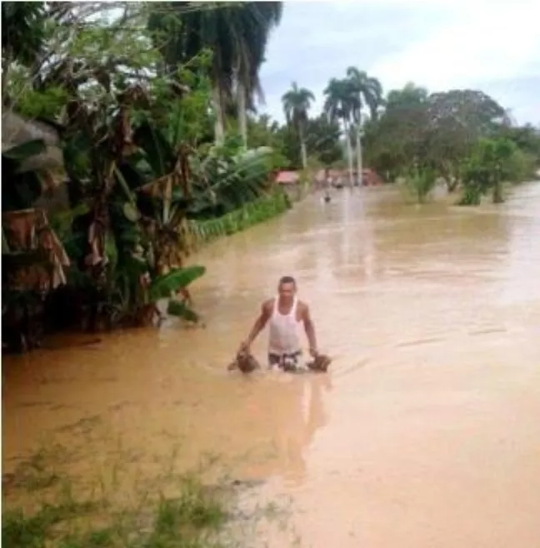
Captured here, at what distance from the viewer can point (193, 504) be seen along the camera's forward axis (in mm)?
4910

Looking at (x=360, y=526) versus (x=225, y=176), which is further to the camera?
(x=225, y=176)

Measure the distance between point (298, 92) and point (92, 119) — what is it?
2184 inches

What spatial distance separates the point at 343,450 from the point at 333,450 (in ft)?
0.24

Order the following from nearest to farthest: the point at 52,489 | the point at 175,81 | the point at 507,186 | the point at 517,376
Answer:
1. the point at 52,489
2. the point at 517,376
3. the point at 175,81
4. the point at 507,186

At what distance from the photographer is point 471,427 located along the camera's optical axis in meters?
6.64

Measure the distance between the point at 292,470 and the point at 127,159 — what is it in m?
5.47

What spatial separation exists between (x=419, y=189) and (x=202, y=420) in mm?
35347

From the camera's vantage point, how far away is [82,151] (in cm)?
972

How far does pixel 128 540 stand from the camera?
4457mm

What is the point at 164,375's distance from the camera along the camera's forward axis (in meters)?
9.08

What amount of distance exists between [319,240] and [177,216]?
542 inches

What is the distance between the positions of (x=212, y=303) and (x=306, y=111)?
5325 cm

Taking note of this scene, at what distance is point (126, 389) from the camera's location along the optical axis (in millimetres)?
8523

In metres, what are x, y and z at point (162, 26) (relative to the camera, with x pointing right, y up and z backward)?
(-1.37, 3.14, -11.40)

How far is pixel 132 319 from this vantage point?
36.7 ft

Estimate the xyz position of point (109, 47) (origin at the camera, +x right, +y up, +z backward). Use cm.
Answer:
(-168, 238, -946)

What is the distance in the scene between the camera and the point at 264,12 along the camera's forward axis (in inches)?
1350

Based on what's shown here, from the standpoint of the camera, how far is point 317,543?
15.1 feet

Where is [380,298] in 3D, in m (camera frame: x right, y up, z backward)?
(1.67, -0.37, -13.62)

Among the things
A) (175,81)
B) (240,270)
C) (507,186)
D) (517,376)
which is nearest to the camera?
(517,376)

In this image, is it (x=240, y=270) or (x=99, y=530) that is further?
(x=240, y=270)

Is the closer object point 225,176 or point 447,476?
point 447,476
